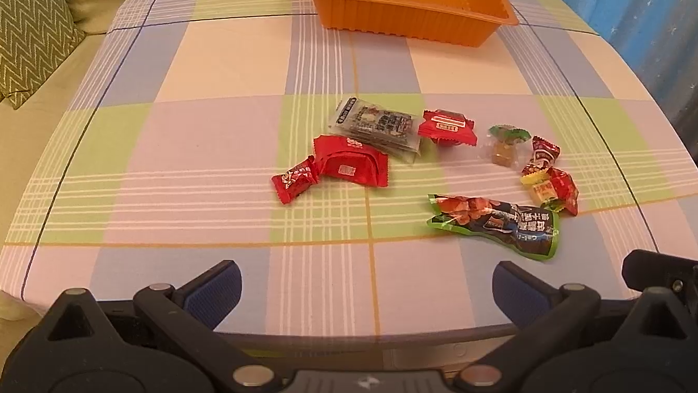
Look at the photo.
> On a mirror-reversed display of this view, which side of the green-edged dark packet at (529, 231) would the red packet at (347, 158) show up on, right or left?
right
> Would a robot be mistaken if it reported that the green-edged dark packet at (529, 231) appears right of the red packet at (347, 158) in the camera image?
no
